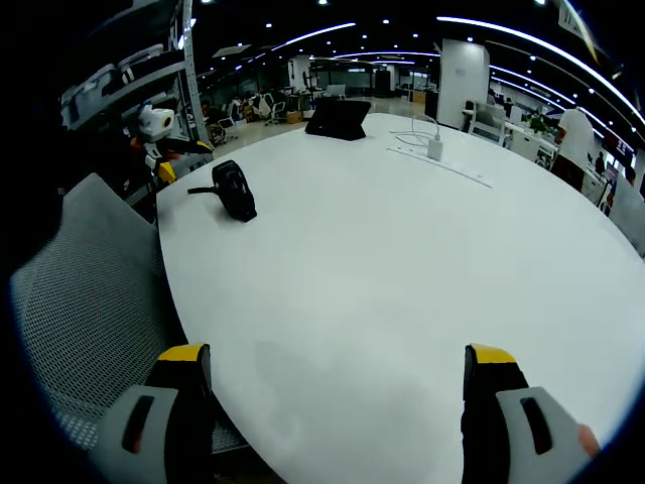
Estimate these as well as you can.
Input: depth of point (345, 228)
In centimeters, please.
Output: approx. 28.8 cm
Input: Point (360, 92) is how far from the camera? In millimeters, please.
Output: approx. 5115 mm
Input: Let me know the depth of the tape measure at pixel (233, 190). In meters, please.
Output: approx. 0.297 m
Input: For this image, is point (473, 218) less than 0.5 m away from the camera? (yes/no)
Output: yes
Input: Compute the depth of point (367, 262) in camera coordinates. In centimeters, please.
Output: approx. 24.3 cm
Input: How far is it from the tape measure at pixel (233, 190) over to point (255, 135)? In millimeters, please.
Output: approx. 4168 mm
